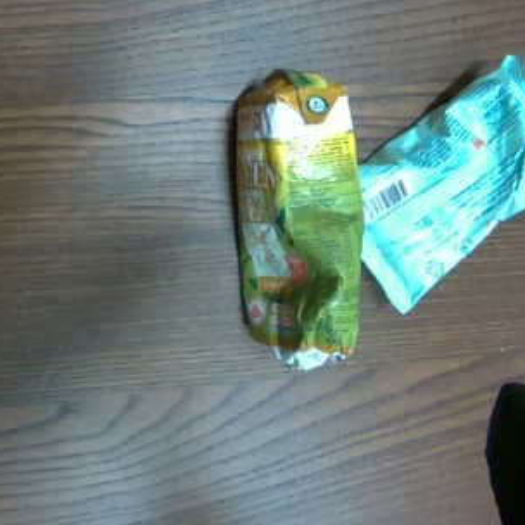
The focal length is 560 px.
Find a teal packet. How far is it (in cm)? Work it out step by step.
Position in the image: (477, 164)
Edges: (415, 122), (491, 229)
Span in the image = sqrt((491 - 415)^2 + (229 - 122)^2) = 131 px
True span: about 7.1 cm
Depth = focal length * true span / span in the image = 560 * 7.1 / 131 = 30.4 cm
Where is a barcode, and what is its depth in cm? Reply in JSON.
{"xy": [392, 196], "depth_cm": 29.4}
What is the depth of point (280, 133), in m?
0.25
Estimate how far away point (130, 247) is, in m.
0.30
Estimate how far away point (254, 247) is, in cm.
29.0
